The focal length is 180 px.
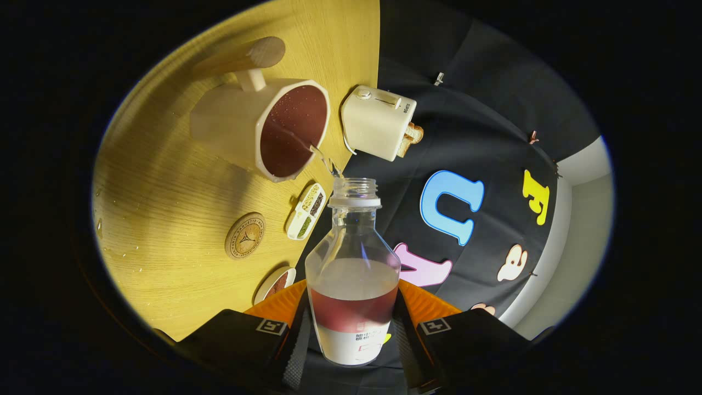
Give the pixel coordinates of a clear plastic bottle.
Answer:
[352,274]

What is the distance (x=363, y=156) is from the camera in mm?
769

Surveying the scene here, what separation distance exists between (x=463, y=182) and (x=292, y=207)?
2.435 ft

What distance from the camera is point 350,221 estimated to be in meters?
0.10

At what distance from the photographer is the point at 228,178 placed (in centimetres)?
17.0

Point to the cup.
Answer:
(263, 129)

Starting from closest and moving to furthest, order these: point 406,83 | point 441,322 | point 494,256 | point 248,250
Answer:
point 441,322, point 248,250, point 494,256, point 406,83

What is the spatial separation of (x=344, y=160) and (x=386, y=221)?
321 mm

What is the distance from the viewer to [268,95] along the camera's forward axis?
0.06 metres

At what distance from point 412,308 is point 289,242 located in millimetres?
366

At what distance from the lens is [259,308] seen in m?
0.08

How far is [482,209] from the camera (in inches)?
27.51

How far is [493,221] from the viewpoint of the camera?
0.69m

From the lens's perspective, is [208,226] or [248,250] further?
[248,250]

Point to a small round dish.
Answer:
[275, 285]

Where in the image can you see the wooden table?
(164, 219)

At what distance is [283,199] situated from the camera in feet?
1.03

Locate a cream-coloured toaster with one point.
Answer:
[377,121]

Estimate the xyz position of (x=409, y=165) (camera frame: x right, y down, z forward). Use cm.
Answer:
(23.8, -19.4, 75.2)

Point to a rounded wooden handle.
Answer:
(247, 57)

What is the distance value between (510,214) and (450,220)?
15.89 inches

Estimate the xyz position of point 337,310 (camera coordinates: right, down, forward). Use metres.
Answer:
(-0.011, 0.074, 0.091)

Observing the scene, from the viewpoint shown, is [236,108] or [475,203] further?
[475,203]
